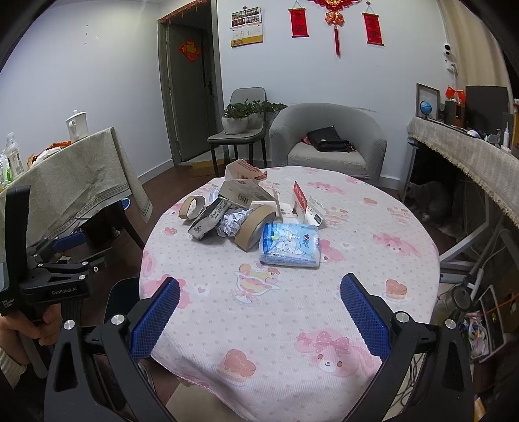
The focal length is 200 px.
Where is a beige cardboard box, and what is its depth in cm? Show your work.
Position in the image: (245, 192)
Opposite edges: (222, 182), (268, 201)
Span in the image = √((268 − 222)² + (201 − 182)²) = 50 px
Actual span ≈ 7.4 cm
Distance = focal length × actual span / span in the image = 200 × 7.4 / 50 = 29.6 cm
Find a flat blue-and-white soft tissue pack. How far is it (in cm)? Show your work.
Position in the image: (290, 245)
Opposite edges: (259, 243), (320, 246)
Span in the image = √((320 − 259)² + (246 − 243)²) = 61 px
Actual span ≈ 7.5 cm
Distance = focal length × actual span / span in the image = 200 × 7.5 / 61 = 24.6 cm
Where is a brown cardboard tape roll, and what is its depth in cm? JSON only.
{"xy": [251, 229], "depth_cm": 25.6}
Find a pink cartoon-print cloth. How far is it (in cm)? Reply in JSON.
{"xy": [292, 312], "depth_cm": 18.6}
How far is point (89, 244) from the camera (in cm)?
110.2
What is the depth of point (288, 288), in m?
0.211
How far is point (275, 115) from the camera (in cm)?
162.8
